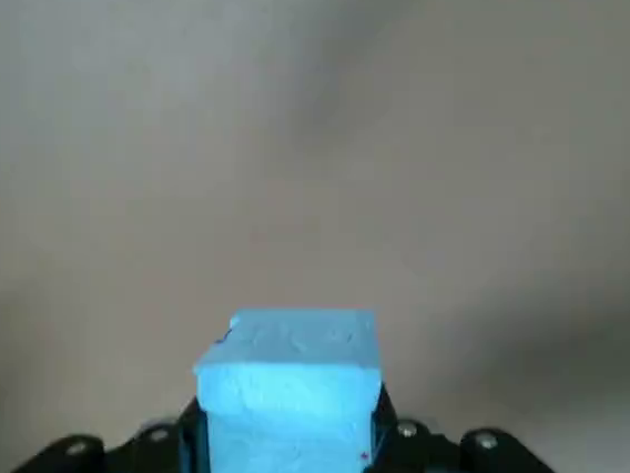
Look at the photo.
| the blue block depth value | 11.7 cm |
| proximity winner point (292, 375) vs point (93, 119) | point (292, 375) |
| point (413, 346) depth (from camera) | 32.8 cm |
